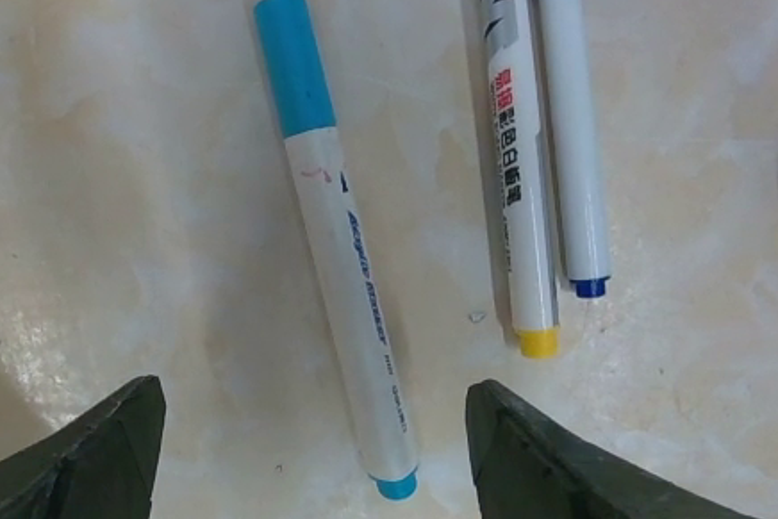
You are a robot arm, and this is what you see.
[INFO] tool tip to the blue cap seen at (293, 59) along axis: 6.1 cm.
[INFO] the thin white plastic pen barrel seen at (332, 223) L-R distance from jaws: Right 0.3 cm.
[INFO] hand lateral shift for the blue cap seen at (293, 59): Left 0.6 cm.
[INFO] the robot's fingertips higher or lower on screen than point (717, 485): Higher.
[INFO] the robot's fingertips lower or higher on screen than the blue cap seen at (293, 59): Lower.
